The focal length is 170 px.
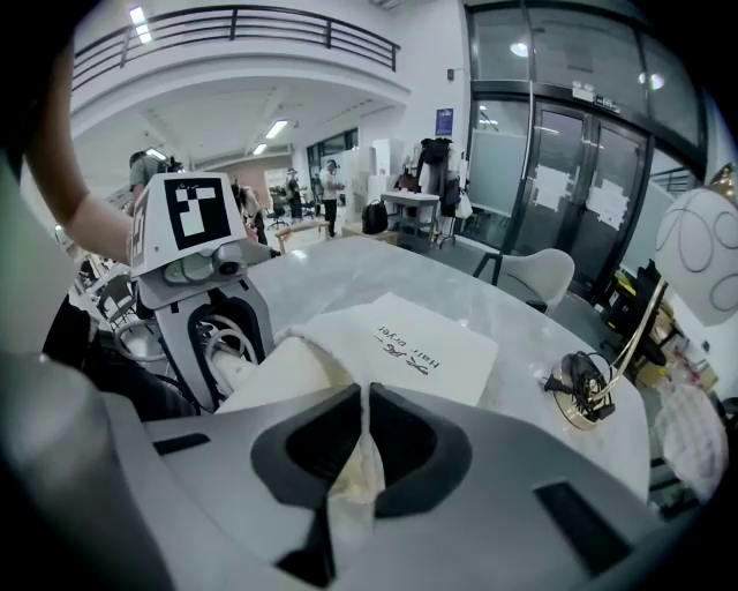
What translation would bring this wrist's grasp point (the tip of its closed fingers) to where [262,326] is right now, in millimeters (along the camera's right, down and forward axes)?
(-106, -26, 62)

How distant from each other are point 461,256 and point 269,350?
2.676 meters

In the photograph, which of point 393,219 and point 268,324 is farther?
point 393,219

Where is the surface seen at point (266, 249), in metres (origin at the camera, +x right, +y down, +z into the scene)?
(-0.605, -0.304, 0.937)

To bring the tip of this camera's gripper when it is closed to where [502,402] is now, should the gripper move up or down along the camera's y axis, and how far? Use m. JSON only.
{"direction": "down", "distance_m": 0.100}

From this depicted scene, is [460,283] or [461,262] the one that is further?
[461,262]

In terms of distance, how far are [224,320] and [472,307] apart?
445 millimetres

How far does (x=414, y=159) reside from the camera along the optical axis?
224.9cm

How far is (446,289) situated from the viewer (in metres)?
0.426

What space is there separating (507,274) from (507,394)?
3.334ft

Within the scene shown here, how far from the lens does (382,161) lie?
2631mm

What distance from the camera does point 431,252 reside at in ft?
7.747

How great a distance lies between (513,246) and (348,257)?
9.596 feet

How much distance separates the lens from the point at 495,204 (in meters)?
2.146

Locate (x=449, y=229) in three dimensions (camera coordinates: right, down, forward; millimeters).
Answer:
(1297, -1143, 2527)

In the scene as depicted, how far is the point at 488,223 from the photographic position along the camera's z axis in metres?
2.376

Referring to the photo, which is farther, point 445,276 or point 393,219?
point 393,219

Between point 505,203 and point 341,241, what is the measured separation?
9.244 ft

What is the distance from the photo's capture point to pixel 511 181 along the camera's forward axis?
5.878 feet

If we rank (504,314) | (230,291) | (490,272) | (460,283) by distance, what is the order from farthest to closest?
(490,272) > (460,283) > (504,314) > (230,291)

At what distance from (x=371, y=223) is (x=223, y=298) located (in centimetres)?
222.1

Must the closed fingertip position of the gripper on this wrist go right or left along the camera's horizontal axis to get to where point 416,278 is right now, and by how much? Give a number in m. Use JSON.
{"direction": "right", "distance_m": 0.140}

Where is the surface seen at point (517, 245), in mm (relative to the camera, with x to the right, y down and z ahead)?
(2298, -853, 2136)

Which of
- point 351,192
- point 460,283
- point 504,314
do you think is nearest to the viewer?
point 504,314

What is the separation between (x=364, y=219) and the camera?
215.0 cm

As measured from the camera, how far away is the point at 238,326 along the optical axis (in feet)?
0.529

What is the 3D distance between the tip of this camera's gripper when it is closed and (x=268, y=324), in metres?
0.127
